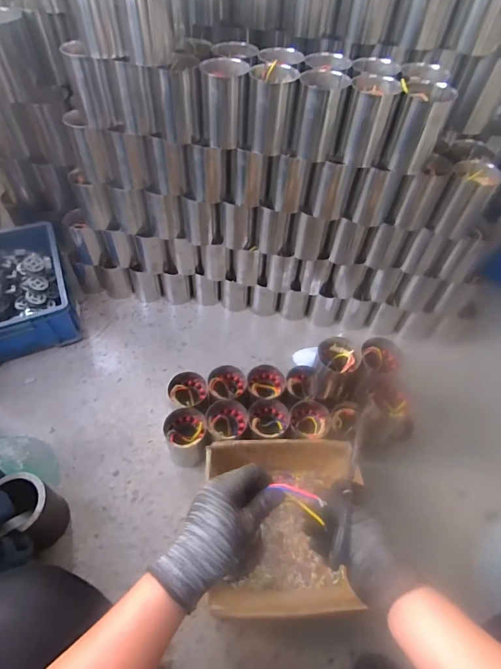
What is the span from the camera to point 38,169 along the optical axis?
1.082m

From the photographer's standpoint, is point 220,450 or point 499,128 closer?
point 220,450

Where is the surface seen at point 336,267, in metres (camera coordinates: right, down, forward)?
(0.227, -0.177, 1.003)

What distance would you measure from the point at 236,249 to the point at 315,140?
13.71 inches

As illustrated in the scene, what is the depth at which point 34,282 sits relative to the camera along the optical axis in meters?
1.064

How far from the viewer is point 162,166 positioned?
2.749 feet

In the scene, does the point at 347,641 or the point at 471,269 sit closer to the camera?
the point at 347,641

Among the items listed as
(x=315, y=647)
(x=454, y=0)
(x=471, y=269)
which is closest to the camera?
(x=315, y=647)

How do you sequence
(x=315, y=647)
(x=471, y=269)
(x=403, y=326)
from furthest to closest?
(x=403, y=326) > (x=471, y=269) > (x=315, y=647)

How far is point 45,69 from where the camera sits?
0.977 metres

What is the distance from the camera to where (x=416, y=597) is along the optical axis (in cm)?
38.1

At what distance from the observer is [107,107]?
774 millimetres

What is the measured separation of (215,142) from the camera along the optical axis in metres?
0.773

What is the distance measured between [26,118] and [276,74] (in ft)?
2.212

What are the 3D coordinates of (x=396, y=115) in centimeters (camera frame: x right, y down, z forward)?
(26.3, -39.3, 68.3)

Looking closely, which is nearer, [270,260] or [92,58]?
[92,58]

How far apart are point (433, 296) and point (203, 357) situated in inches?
25.71

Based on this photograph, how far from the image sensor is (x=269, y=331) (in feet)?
3.863

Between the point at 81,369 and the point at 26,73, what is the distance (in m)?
0.737

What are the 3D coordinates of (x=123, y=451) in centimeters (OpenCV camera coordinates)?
(-29.8, 27.5, 89.1)

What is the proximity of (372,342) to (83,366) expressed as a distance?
2.411 feet

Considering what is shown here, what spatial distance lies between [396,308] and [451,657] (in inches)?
33.84

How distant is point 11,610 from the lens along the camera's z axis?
0.385m
